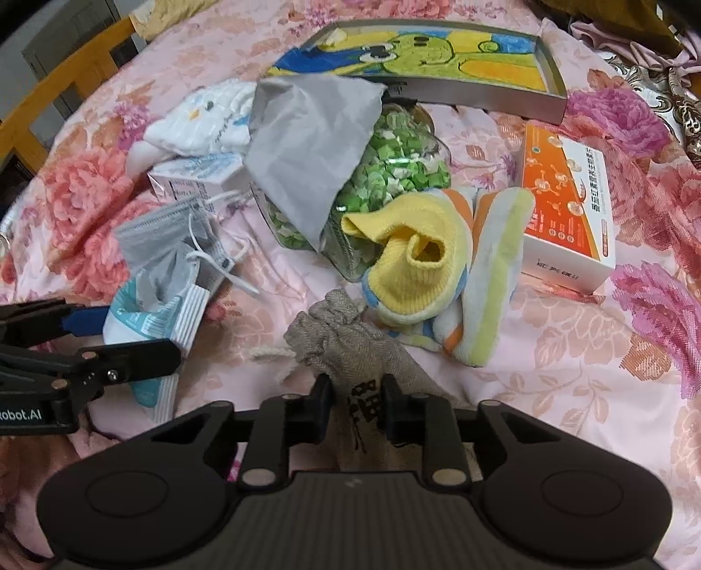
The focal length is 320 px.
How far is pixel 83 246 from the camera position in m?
0.245

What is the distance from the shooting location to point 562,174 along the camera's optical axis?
0.193 metres

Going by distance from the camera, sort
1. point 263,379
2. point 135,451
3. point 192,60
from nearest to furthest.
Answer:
point 135,451
point 263,379
point 192,60

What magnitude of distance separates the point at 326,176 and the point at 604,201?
20.2 cm

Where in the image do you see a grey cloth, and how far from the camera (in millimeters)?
(306, 145), 190 millimeters

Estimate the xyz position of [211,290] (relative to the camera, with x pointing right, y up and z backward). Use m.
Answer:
(-0.095, 0.009, -0.200)

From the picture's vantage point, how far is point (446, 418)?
0.082 m

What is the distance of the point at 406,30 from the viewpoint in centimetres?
38.8

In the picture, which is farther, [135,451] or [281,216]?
[281,216]

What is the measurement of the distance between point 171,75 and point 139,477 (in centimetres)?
50.5

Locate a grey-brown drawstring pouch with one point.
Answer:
(350, 346)

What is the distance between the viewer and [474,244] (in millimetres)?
179

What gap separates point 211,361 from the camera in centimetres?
19.5

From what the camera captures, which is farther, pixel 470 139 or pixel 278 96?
pixel 470 139

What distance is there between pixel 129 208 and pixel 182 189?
7.1cm

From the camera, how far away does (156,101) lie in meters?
0.306

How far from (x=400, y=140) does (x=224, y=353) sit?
0.196 m

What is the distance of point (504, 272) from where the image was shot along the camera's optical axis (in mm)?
168

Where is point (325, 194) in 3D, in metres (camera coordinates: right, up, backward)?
(-0.017, 0.062, -0.177)
